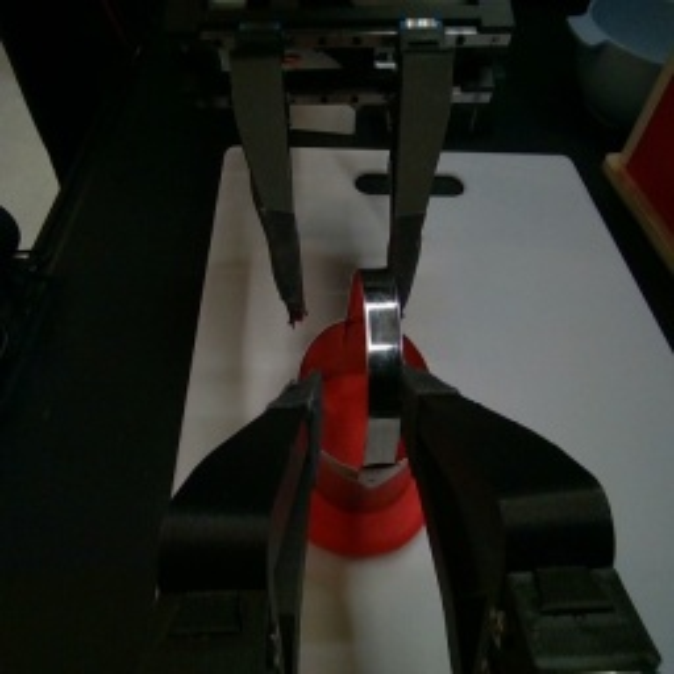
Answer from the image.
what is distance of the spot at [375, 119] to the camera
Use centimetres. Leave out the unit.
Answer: 36.7
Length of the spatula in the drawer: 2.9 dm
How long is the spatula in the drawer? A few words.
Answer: It is 2.9 dm.
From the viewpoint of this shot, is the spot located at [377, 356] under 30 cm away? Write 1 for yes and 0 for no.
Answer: 1
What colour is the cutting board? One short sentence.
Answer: The cutting board is white.
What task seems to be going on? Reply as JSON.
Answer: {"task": "gripping a shiny metal band over a round red object"}
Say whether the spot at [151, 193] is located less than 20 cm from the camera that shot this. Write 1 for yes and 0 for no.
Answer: 0
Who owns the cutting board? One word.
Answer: Unknown
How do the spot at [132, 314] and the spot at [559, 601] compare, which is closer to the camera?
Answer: spot at [559, 601]
